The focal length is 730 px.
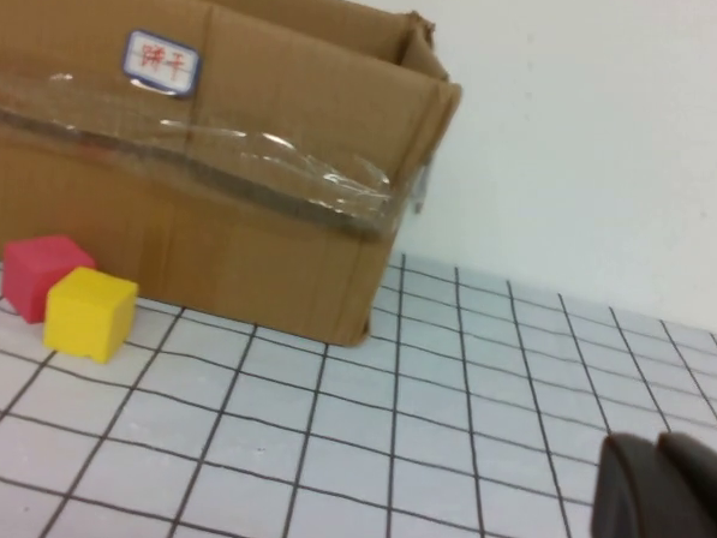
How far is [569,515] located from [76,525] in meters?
0.249

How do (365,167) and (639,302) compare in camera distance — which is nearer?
(365,167)

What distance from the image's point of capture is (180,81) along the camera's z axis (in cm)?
38.3

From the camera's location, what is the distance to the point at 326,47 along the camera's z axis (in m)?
0.373

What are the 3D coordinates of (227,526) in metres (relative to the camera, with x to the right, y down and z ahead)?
(-0.058, 0.114, 0.322)

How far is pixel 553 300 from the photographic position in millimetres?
620

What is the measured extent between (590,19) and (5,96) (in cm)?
39.4

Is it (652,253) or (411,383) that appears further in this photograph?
(652,253)

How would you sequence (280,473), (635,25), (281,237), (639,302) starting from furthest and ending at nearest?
(639,302), (635,25), (281,237), (280,473)

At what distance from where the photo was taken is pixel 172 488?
1.091 ft

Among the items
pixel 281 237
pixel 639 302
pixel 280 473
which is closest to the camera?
pixel 280 473

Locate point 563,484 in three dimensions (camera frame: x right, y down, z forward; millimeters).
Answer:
(117, 123, 413)

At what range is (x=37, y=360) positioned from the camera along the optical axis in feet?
1.258

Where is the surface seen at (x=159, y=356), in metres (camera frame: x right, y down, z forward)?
(-0.113, 0.050, 0.415)

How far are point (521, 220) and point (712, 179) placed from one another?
15.1cm

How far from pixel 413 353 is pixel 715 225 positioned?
295mm

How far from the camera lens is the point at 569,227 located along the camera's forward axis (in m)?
0.610

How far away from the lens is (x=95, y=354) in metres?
0.392

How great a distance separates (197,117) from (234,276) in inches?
4.06

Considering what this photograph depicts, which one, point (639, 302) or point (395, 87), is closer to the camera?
point (395, 87)

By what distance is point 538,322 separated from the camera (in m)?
0.581

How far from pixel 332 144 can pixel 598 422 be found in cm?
25.6

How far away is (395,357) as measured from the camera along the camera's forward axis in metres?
0.480
